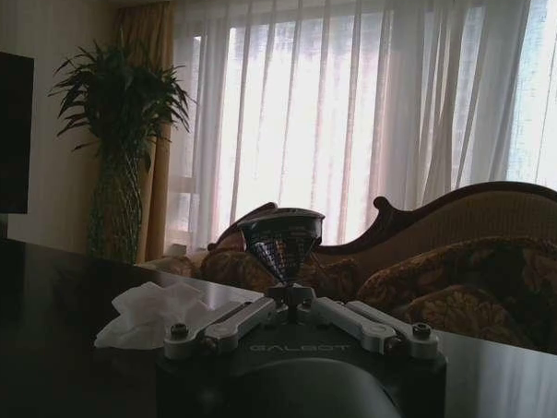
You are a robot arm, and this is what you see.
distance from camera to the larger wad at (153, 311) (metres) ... 0.33
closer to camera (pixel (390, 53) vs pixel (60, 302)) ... pixel (60, 302)
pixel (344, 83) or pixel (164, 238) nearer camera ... pixel (344, 83)
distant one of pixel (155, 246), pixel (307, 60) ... pixel (155, 246)
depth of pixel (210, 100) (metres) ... 2.64
